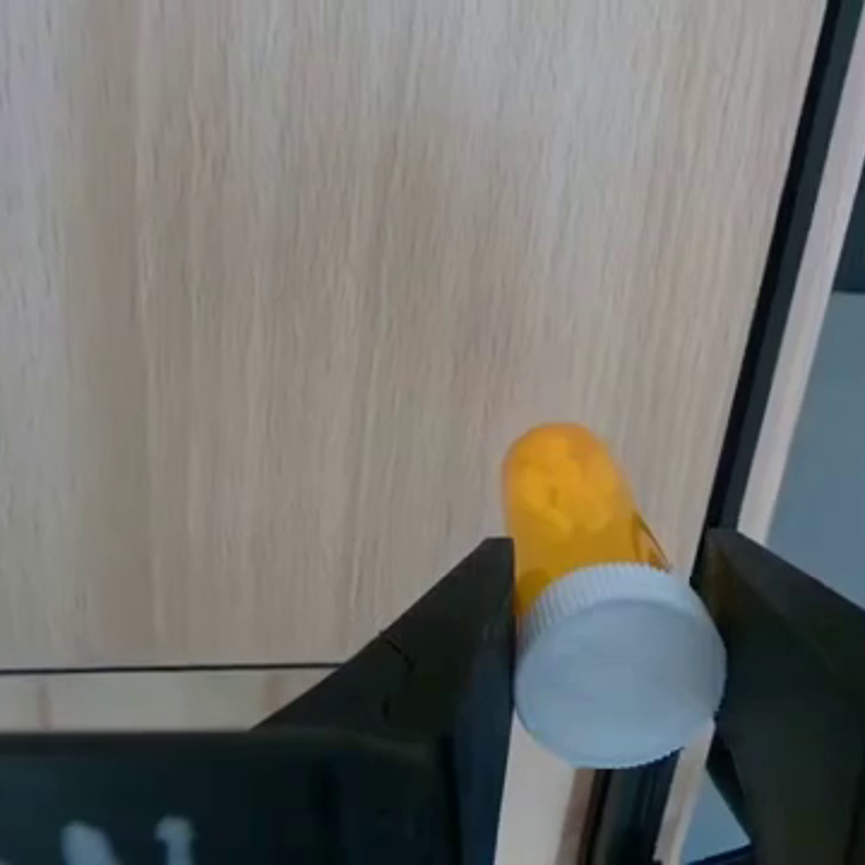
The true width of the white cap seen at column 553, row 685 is 24mm.
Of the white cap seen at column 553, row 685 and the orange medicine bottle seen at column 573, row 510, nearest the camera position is the white cap.
